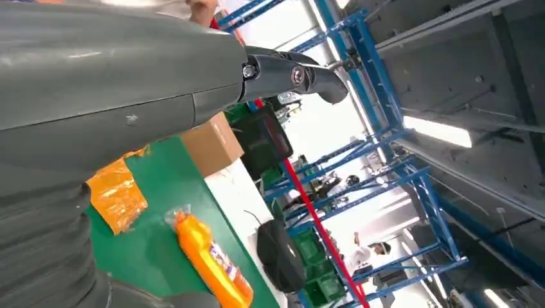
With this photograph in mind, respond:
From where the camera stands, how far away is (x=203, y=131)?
2.775 feet

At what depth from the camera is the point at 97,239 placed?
41.9 centimetres
